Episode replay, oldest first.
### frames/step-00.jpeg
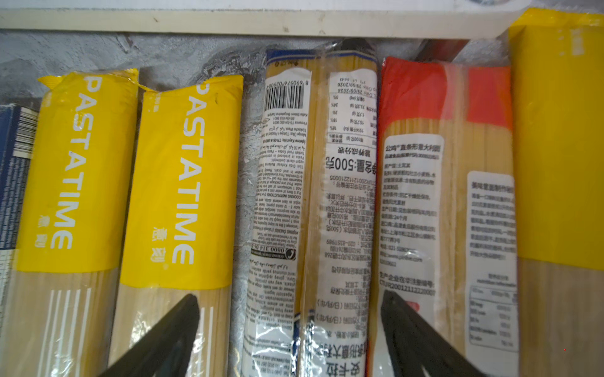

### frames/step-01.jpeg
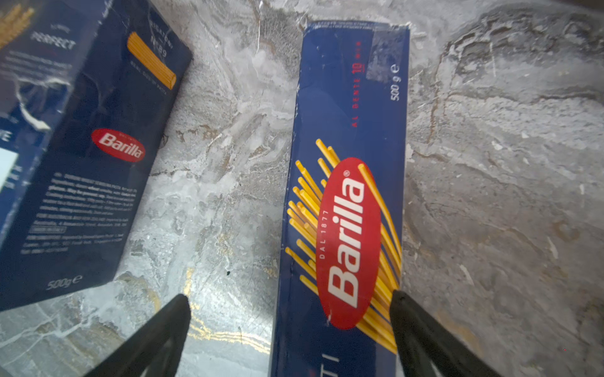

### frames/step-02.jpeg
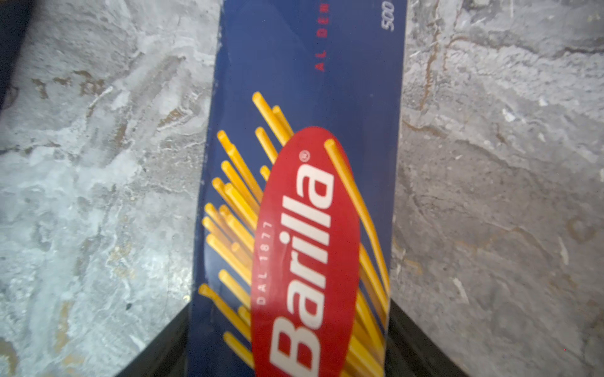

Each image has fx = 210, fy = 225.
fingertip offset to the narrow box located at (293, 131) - 0 in to the right / 3 in up / 0 in forward.
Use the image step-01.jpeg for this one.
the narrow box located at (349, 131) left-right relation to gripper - Right.
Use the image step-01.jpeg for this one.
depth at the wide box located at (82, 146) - 5 in.
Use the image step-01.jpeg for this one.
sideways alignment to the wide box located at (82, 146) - 5 in to the left.
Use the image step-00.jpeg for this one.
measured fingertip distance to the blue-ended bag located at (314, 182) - 3 in.
